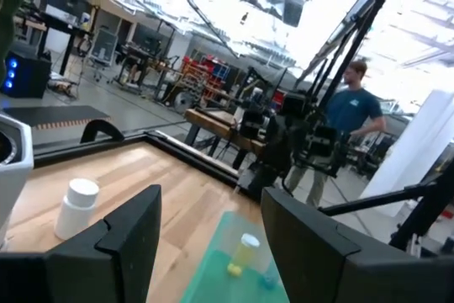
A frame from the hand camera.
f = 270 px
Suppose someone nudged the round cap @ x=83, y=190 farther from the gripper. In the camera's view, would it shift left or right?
left

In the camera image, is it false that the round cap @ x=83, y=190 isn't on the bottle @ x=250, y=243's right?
no

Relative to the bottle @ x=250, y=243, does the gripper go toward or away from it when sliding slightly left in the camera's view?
away from

